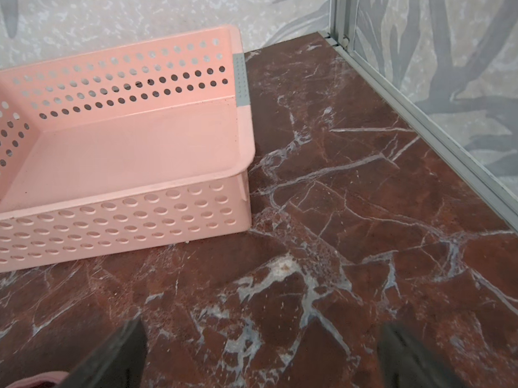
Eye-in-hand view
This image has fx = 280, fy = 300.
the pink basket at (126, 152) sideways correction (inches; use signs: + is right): -6.1
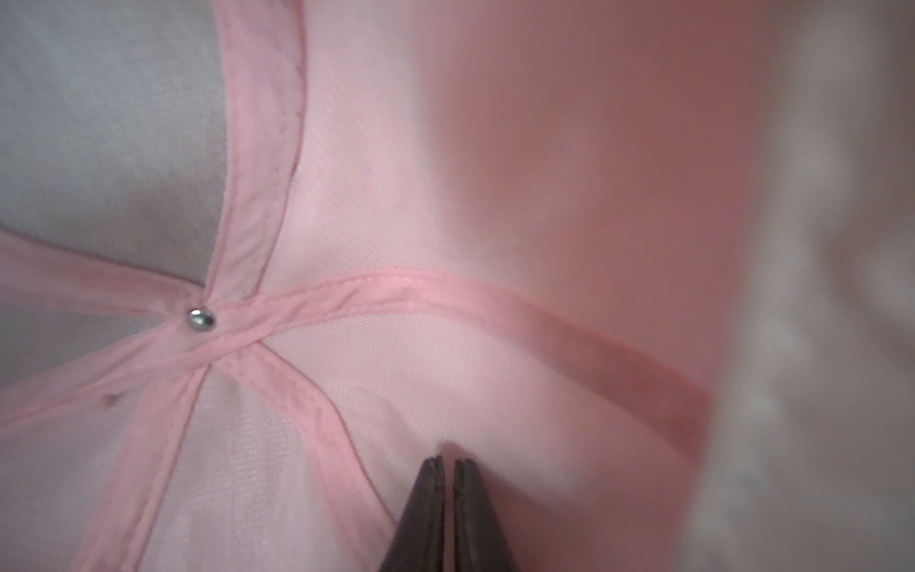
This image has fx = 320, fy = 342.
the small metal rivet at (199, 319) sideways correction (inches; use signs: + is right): -3.1
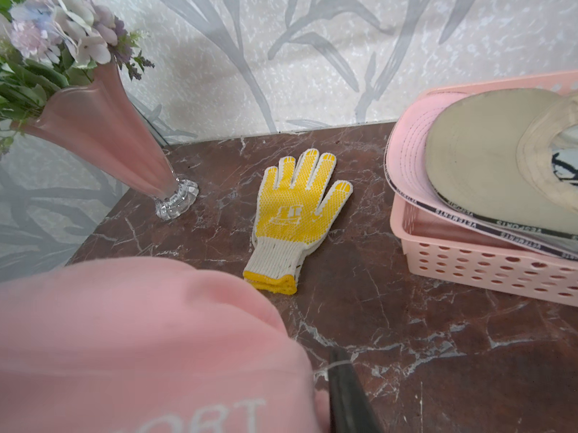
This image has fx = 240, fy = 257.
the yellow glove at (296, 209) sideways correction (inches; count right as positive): -1.0
